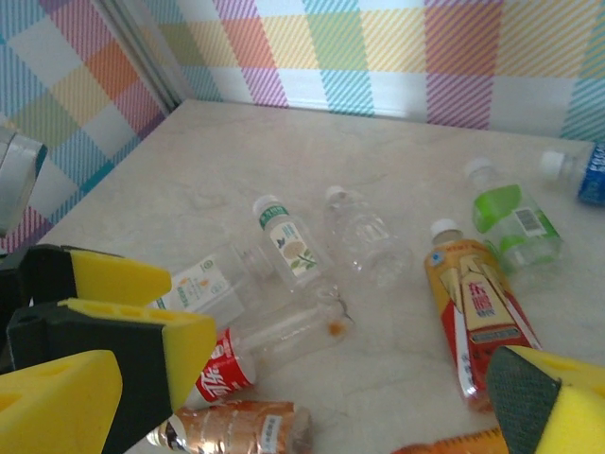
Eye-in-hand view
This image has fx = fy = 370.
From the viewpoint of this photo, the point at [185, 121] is 30.7 inches away.
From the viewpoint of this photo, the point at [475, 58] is 18.3 inches away.
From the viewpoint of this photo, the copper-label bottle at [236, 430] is 12.0 inches away.
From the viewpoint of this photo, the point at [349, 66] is 22.5 inches away.
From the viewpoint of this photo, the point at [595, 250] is 14.8 inches away.
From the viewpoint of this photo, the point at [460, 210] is 17.8 inches away.
